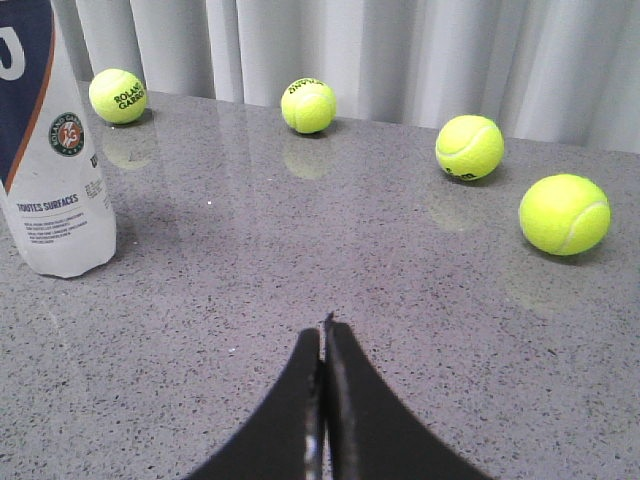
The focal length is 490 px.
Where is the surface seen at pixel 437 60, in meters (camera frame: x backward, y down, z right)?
(-0.613, -0.208, 0.150)

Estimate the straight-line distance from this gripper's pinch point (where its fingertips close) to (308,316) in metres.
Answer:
0.24

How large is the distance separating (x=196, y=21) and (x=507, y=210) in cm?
50.2

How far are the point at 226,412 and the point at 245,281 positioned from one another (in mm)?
118

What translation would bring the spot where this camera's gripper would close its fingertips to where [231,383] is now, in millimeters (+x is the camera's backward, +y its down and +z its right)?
(-191, 64, -56)

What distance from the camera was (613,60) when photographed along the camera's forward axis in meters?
0.57

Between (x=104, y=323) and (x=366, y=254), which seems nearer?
(x=104, y=323)

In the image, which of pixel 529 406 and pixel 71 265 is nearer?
pixel 529 406

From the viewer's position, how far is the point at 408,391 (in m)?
0.30

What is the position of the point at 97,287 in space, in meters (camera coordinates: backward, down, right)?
(-0.381, 0.045, -0.169)

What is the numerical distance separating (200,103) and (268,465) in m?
0.70

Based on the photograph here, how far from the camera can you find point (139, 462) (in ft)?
0.87

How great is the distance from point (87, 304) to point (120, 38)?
0.53m

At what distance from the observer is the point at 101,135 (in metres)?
0.62

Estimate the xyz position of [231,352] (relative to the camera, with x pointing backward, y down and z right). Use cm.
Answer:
(-32.8, 8.2, -5.7)

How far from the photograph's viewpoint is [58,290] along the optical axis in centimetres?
37.9

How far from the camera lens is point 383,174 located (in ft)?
1.77

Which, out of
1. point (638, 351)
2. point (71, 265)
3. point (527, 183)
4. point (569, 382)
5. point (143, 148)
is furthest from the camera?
point (143, 148)

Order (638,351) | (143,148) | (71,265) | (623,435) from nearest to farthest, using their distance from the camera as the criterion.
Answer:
(623,435), (638,351), (71,265), (143,148)

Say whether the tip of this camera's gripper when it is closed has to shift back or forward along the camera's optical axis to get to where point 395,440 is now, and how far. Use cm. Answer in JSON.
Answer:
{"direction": "back", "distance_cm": 4.7}

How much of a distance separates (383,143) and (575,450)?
1.339 ft

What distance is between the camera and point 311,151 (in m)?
0.59

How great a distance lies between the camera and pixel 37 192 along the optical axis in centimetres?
34.4

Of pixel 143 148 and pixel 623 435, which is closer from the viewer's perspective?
pixel 623 435

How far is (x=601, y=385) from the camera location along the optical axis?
30.8 cm

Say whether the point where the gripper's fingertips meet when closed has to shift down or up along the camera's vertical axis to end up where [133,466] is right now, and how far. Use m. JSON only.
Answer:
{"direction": "down", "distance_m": 0.094}

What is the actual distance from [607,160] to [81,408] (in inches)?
22.75
